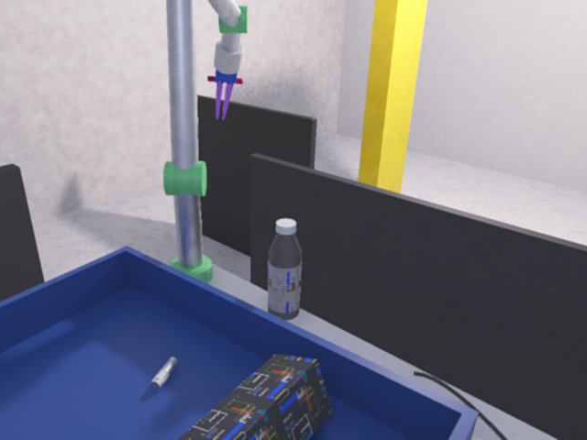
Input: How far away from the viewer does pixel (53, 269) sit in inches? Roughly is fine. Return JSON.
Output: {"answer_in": 87}
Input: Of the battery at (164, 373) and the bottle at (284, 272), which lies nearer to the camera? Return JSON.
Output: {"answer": "battery"}
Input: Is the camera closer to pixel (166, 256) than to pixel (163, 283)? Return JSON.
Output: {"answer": false}
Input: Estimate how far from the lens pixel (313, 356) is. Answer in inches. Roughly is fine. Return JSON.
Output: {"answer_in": 25}
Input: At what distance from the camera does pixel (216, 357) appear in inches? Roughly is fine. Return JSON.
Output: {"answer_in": 27}
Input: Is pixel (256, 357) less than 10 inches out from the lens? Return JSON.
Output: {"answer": false}
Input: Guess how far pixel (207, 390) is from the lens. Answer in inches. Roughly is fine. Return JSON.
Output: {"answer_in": 25}
